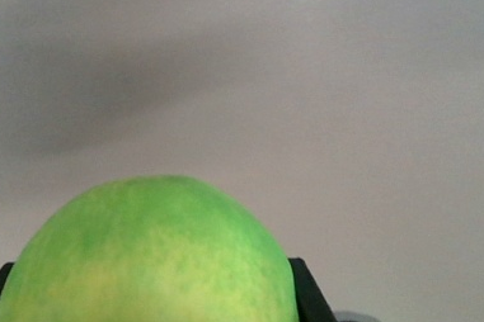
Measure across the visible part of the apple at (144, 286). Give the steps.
Actual size ~ 6.9 cm
Edge pixels: (5, 286), (292, 286)
Size in pixels = 292 - 5 = 287 px
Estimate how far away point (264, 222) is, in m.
0.384
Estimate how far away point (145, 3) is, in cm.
29.2
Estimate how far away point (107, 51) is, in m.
0.309
